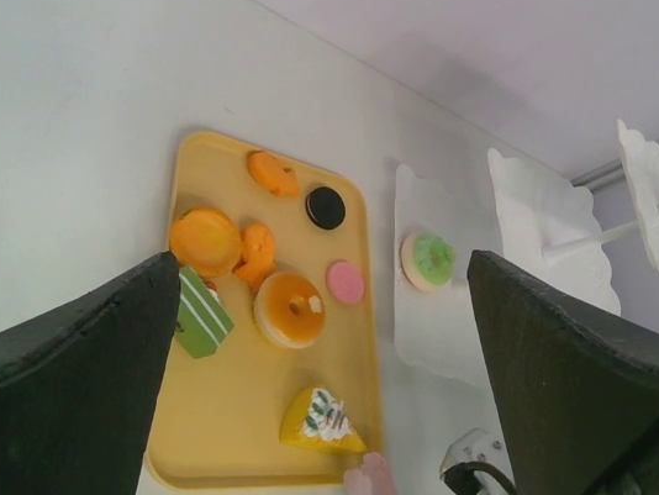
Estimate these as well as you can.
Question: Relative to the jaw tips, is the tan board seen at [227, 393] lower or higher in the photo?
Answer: Lower

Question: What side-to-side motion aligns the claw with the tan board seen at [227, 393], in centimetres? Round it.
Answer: Left by 8 cm

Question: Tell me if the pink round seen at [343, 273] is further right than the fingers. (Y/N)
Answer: Y

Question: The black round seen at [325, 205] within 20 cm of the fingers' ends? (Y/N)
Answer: N

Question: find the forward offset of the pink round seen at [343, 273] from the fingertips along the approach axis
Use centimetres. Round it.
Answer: 21 cm

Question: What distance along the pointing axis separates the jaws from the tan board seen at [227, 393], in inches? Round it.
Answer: 3 in

